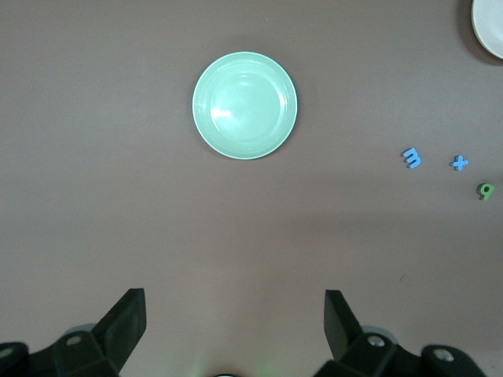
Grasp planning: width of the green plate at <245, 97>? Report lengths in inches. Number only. 7.8
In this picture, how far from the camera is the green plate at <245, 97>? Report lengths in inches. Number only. 23.6
